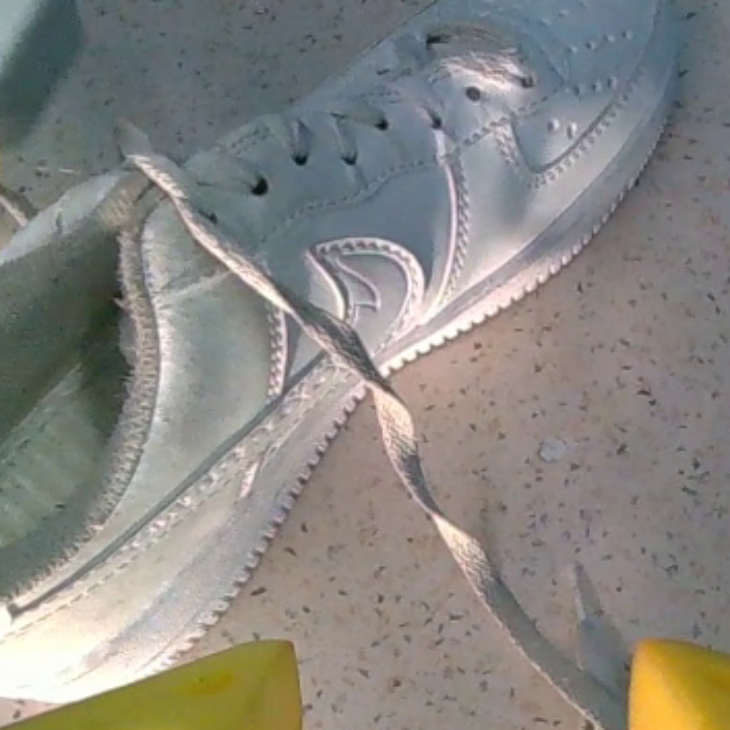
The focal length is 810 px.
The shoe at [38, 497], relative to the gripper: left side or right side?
Left.
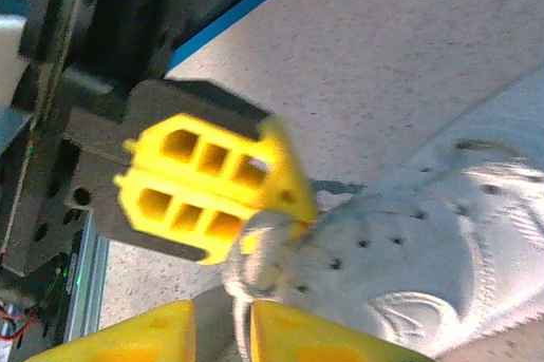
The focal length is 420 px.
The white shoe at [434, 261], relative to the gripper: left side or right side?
Right.
